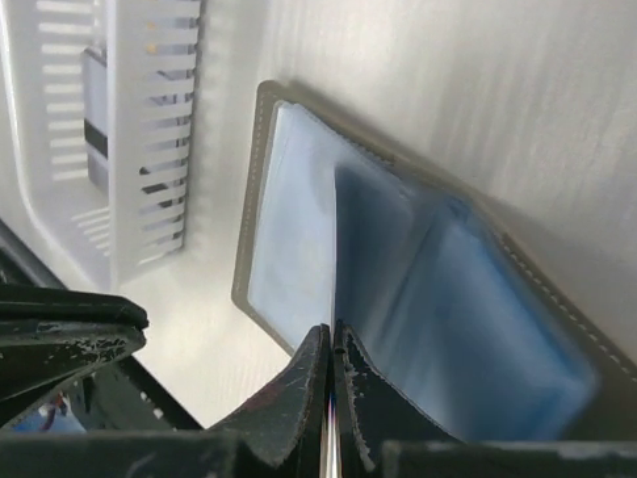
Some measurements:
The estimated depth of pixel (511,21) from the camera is 12.3cm.
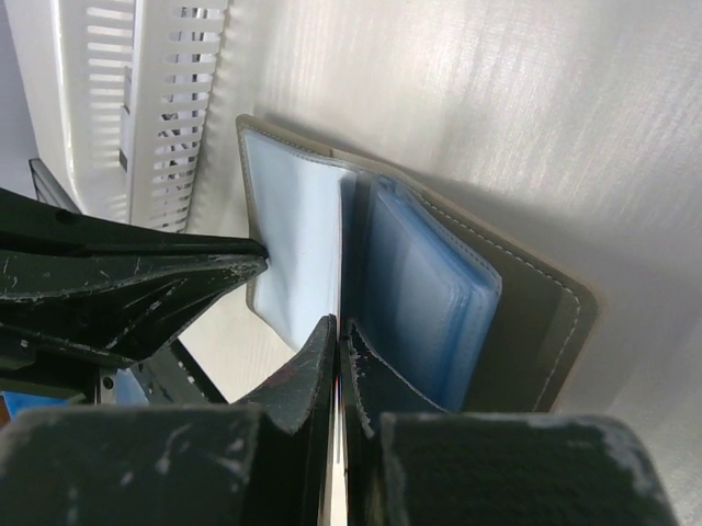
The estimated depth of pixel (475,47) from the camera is 11.1cm.
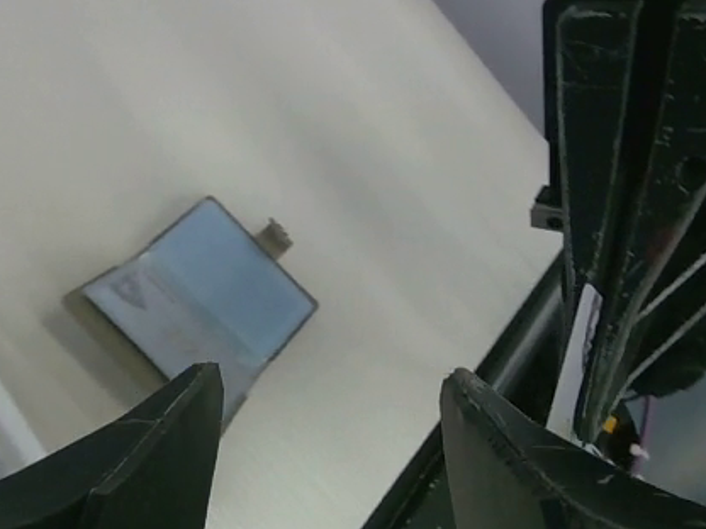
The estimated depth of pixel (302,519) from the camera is 37.5cm.
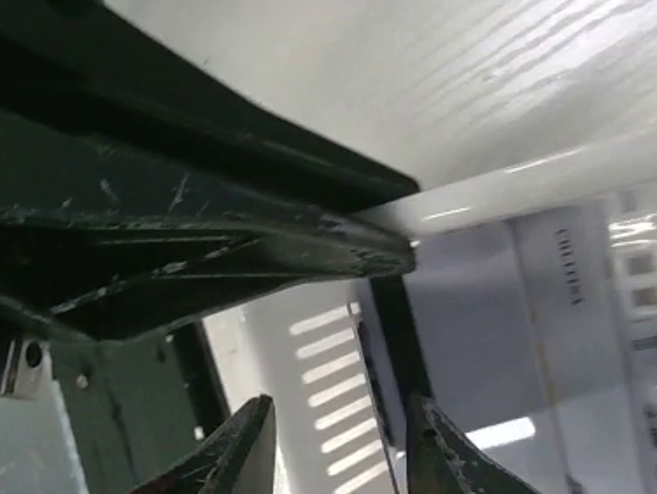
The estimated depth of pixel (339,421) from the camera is 18.6cm.
